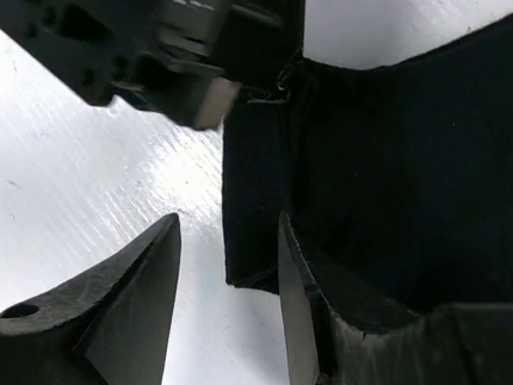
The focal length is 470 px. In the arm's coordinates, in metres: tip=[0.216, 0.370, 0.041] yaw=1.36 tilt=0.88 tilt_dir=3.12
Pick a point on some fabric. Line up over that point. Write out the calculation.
Fabric: at (450, 172)
Spot straight below the gripper: (245, 218)
Offset right in the picture: about 0.072 m
Offset up in the picture: about 0.017 m
Picture right, in the arm's axes = (cos(yaw), sin(yaw)) = (cos(1.36), sin(1.36)) = (0.209, 0.978)
Picture up, in the arm's axes = (-sin(yaw), cos(yaw)) = (-0.978, 0.209)
Move = offset right * picture right + offset up * picture up = 0.072 * (0.209, 0.978) + 0.017 * (-0.978, 0.209) = (-0.002, 0.074) m
Goal = tip + move = (0.216, 0.370) + (-0.002, 0.074) = (0.214, 0.444) m
Length of the move = sqrt((-0.002)^2 + 0.074^2) = 0.074 m
Lined up before moving (within 0.02 m)? 0.074 >= 0.02, so no
